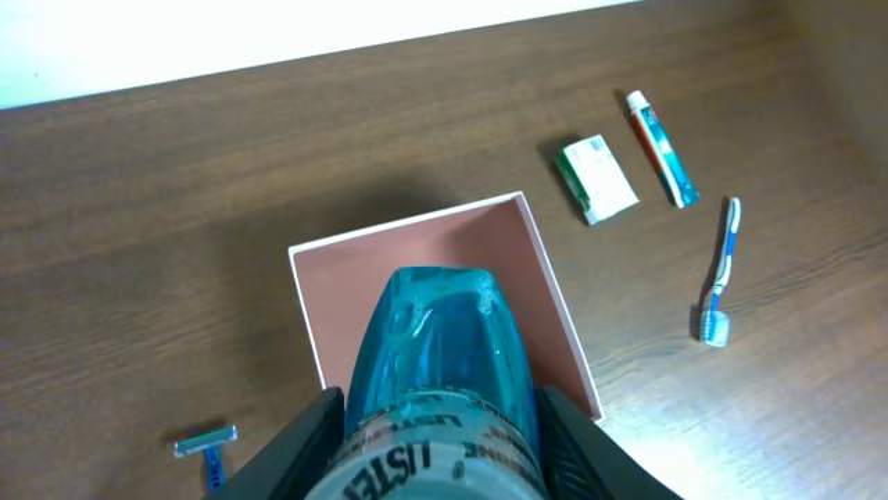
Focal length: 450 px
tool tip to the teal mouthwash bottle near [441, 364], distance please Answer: 1.8 cm.
